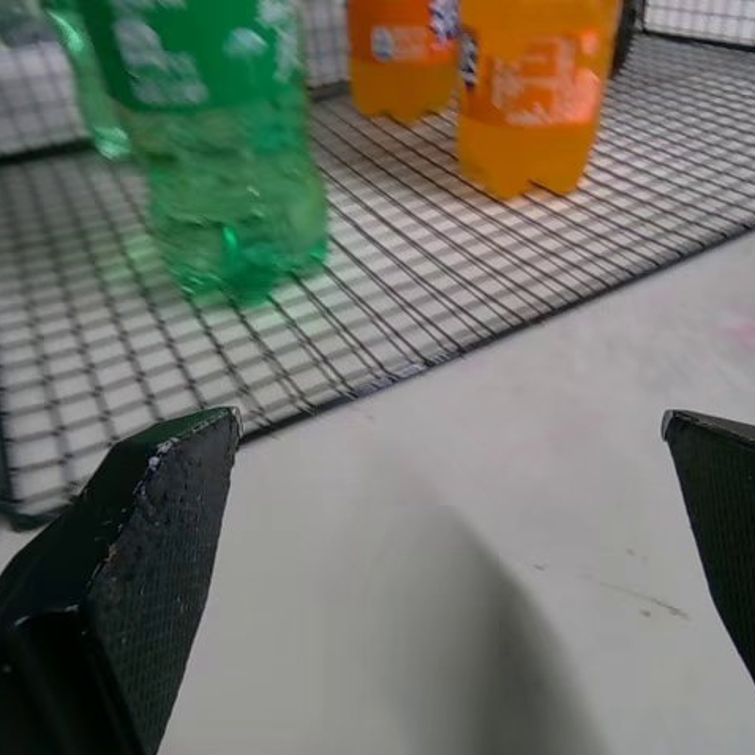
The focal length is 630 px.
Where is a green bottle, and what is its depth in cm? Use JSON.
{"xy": [206, 79], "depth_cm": 16.4}
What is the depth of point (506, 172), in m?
0.258
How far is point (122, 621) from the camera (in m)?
0.062
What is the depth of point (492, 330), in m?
0.198
